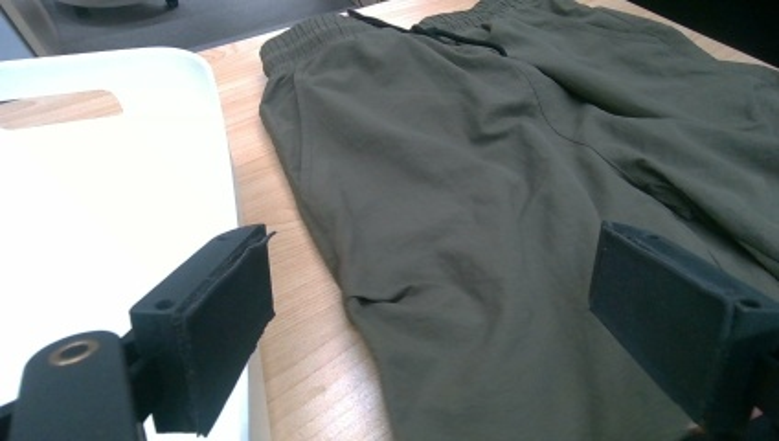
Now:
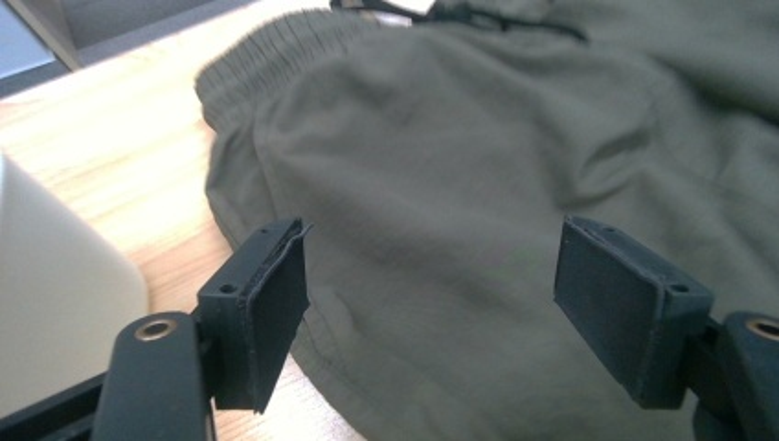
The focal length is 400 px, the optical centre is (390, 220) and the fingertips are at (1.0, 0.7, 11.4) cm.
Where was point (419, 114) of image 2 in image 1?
[395, 80]
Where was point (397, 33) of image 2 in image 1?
[388, 33]
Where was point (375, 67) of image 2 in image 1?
[373, 48]
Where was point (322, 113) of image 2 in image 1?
[337, 69]
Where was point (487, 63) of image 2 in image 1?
[439, 57]
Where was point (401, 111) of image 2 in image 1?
[385, 76]
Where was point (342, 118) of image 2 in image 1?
[349, 73]
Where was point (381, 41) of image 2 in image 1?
[378, 35]
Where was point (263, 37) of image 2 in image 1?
[307, 26]
